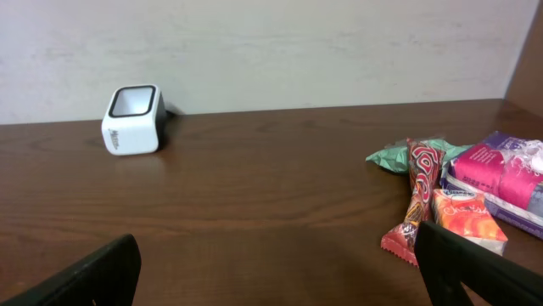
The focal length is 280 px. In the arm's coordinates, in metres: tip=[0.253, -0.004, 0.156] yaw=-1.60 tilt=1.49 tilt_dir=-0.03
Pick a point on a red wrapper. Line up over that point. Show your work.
Red wrapper: at (415, 204)
Where the gripper would land: below the picture
Gap right in the picture: about 0.156 m
Gap up in the picture: about 0.170 m
Picture right, in the arm's axes = (cos(yaw), sin(yaw)) = (cos(-1.60), sin(-1.60)) = (-0.029, -1.000)
Picture up, in the arm's axes = (-sin(yaw), cos(yaw)) = (1.000, -0.029)
Move = gap right * picture right + gap up * picture up = 0.156 * (-0.029, -1.000) + 0.170 * (1.000, -0.029) = (0.165, -0.161) m
Target = tip + move = (0.253, -0.004) + (0.165, -0.161) = (0.418, -0.165) m
Length of the move = sqrt(0.165^2 + (-0.161)^2) = 0.231 m
Lined up to begin with (within 0.02 m)? 0.231 >= 0.02, so no
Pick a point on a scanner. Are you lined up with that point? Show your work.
Scanner: at (132, 120)
Where the gripper would land: below the picture
Gap right in the picture: about -0.220 m
Gap up in the picture: about 0.335 m
Picture right, in the arm's axes = (cos(yaw), sin(yaw)) = (cos(-1.60), sin(-1.60)) = (-0.029, -1.000)
Picture up, in the arm's axes = (-sin(yaw), cos(yaw)) = (1.000, -0.029)
Move = gap right * picture right + gap up * picture up = -0.220 * (-0.029, -1.000) + 0.335 * (1.000, -0.029) = (0.341, 0.210) m
Target = tip + move = (0.253, -0.004) + (0.341, 0.210) = (0.594, 0.206) m
Length of the move = sqrt(0.341^2 + 0.210^2) = 0.400 m
Lined up (within 0.02 m)? 0.400 >= 0.02, so no
